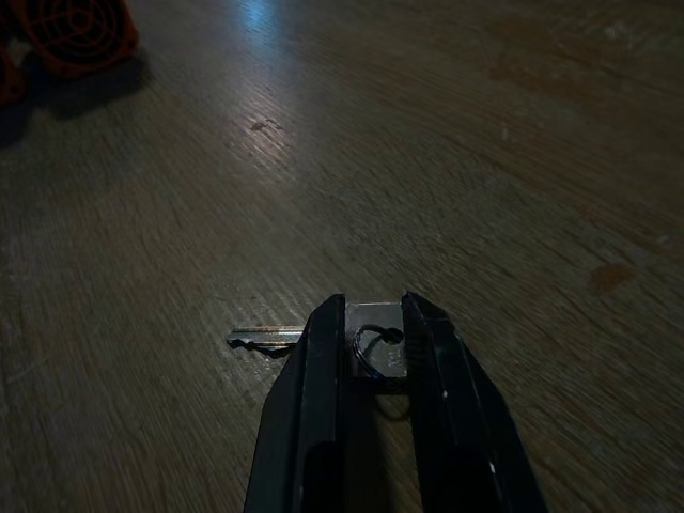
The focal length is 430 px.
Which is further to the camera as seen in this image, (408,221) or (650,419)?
(408,221)

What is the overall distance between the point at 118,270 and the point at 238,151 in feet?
0.228

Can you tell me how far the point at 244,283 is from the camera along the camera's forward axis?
133mm

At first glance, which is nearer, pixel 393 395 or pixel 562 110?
pixel 393 395

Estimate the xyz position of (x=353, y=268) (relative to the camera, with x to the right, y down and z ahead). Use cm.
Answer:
(0.3, 0.4, 13.3)

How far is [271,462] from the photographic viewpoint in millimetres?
65

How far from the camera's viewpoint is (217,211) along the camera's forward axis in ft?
0.514

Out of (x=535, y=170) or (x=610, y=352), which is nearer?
(x=610, y=352)

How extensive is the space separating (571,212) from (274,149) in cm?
11.4

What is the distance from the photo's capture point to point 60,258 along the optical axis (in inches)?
5.92

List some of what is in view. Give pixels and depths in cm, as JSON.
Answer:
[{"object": "keys", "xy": [376, 344], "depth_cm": 10.5}]

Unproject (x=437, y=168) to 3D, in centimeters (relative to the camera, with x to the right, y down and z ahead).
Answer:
(3.5, -3.3, 15.8)

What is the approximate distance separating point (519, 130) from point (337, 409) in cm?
14.1

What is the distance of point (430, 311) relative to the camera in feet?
0.326

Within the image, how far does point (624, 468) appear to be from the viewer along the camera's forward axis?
9.0cm

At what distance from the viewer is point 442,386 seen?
2.93 inches

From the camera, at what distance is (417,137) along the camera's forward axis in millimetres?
172

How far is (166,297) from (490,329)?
97mm
